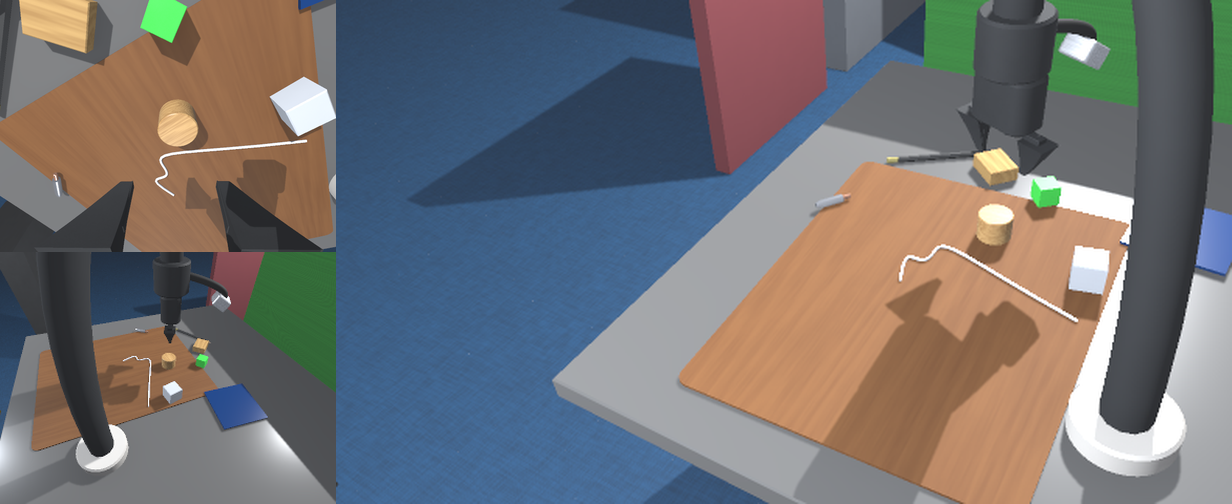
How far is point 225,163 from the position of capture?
234 millimetres

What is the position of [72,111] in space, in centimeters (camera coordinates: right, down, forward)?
(-10.0, -1.5, 19.7)

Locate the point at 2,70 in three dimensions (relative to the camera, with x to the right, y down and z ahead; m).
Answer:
(-0.151, -0.051, 0.171)

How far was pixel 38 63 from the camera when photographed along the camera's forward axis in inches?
6.80

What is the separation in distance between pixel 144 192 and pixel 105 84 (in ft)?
0.533

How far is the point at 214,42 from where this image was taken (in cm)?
15.8

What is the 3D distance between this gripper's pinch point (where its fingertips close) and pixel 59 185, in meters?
0.204

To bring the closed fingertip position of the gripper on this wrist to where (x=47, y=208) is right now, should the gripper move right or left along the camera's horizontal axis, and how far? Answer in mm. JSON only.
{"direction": "left", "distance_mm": 193}

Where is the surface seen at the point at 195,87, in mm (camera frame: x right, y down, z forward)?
(26, -37, 180)

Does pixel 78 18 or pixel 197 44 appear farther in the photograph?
pixel 197 44

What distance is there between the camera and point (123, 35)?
15.9cm

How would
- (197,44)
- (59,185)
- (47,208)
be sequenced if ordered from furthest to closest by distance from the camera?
(47,208) → (59,185) → (197,44)

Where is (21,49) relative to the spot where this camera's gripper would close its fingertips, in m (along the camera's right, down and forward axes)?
(-0.134, -0.104, 0.048)

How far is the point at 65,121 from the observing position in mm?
204

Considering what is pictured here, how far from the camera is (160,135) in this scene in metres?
0.176

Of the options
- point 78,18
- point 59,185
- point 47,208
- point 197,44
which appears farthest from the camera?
point 47,208

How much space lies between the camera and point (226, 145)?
0.219 metres

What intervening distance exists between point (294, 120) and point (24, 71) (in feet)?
0.812

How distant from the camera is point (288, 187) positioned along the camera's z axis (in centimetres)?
25.8

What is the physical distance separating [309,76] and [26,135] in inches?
11.80

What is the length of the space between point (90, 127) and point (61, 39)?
93 millimetres

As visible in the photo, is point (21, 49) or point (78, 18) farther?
point (21, 49)

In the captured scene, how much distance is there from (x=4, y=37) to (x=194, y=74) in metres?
0.162

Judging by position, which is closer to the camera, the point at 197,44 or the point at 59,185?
the point at 197,44

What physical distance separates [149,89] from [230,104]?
0.271ft

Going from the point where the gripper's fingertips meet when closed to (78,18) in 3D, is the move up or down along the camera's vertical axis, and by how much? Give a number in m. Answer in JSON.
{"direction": "up", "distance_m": 0.114}

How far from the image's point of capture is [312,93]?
0.503 ft
